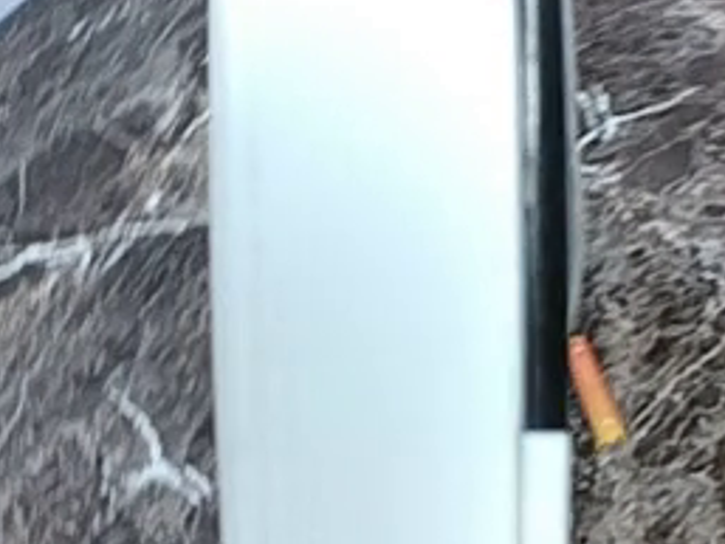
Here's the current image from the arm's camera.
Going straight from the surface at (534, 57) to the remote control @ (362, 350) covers 2.3 cm.
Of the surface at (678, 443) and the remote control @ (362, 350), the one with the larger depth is the surface at (678, 443).
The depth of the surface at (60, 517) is 36.5 cm.
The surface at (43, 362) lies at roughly 41.2 cm from the camera.
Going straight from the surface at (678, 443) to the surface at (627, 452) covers 1.8 cm.
